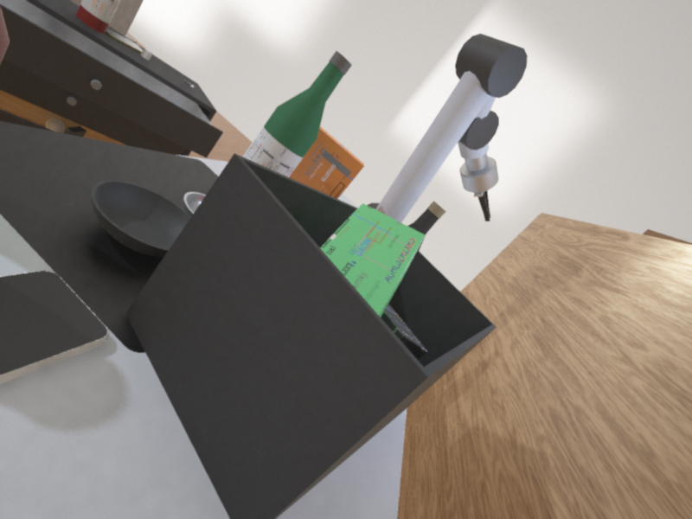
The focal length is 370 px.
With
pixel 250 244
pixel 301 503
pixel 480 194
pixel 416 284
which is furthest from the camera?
pixel 480 194

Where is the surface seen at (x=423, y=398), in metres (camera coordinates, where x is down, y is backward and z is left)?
(0.394, -1.042, -0.220)

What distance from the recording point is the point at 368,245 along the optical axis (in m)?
0.328

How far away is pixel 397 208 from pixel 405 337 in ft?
1.372

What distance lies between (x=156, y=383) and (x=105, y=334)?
53mm

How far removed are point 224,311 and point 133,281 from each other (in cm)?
14.8

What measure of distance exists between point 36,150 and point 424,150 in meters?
0.574

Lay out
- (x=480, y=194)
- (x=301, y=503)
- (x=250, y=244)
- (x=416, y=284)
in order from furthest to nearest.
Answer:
(x=480, y=194) > (x=416, y=284) > (x=301, y=503) > (x=250, y=244)

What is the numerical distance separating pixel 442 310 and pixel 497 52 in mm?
438

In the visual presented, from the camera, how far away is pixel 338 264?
0.300 m

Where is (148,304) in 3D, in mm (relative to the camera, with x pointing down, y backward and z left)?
(36, -299, 161)

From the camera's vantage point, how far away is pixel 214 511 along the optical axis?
0.239m

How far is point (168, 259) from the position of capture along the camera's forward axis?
0.957ft

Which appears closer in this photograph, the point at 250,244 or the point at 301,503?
the point at 250,244

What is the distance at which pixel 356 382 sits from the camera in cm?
20.6

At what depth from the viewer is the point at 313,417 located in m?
0.217

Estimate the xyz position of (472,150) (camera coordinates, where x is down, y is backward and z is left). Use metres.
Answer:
(-0.234, -0.792, -0.273)

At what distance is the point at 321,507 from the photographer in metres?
0.296

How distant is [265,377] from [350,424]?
6.4cm

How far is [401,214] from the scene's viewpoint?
74.9 centimetres

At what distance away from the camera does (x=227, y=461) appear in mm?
246

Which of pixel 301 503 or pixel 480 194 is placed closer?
pixel 301 503
